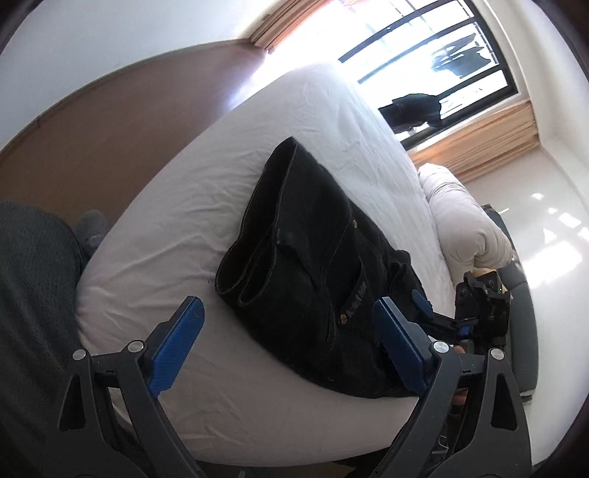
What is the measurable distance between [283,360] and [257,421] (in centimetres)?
5.7

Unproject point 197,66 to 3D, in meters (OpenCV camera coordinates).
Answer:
(-0.649, -1.215, 1.172)

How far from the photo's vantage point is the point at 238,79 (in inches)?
56.31

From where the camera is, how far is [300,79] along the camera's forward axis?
412mm

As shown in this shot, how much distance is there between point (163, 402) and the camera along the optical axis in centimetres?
9.6

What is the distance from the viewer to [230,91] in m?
1.321

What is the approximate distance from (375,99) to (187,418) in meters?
3.164

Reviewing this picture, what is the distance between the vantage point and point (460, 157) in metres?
2.255

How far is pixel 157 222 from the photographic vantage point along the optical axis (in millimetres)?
142

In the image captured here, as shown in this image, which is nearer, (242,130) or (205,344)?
(205,344)

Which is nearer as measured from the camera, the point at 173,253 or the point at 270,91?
the point at 173,253

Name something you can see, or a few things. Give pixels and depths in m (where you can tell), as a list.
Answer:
- window [434, 59]
- white bed [177, 228]: 0.150 m

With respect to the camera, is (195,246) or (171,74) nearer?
(195,246)

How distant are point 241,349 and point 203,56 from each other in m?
1.936

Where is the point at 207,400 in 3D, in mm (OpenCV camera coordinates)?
(-54, 106, 115)

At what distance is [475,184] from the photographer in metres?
2.426

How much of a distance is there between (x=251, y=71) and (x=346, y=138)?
1781mm

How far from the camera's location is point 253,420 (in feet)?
0.422
